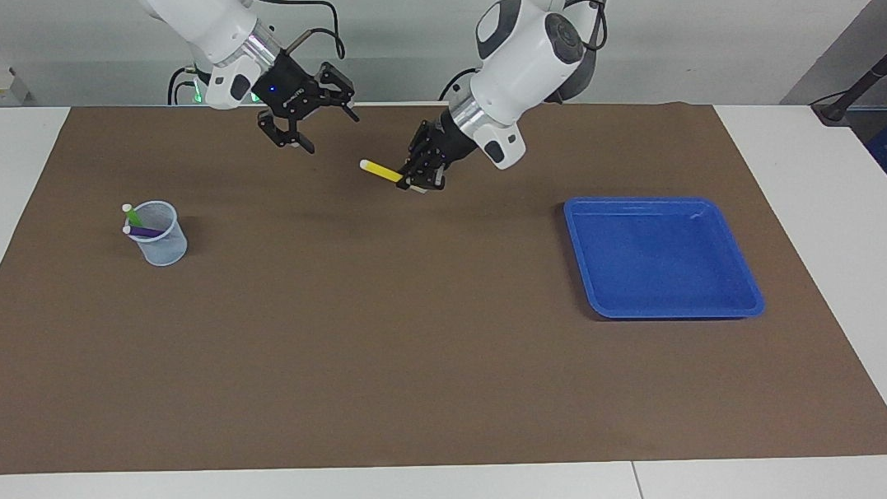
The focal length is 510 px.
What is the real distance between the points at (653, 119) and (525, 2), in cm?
73.6
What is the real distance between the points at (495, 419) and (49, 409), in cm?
72.8
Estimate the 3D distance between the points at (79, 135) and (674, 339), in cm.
131.6
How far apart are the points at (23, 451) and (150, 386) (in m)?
0.197
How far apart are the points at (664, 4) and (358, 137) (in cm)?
131.8
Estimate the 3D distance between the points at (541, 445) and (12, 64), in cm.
210.7
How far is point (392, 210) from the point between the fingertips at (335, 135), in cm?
29.9
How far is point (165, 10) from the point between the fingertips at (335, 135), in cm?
30.6
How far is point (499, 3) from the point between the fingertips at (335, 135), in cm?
31.2
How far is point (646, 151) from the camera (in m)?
1.173
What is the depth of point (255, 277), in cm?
96.7
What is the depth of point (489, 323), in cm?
92.3
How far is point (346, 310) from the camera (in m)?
0.934
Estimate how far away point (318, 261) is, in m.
0.992
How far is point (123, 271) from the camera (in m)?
0.971
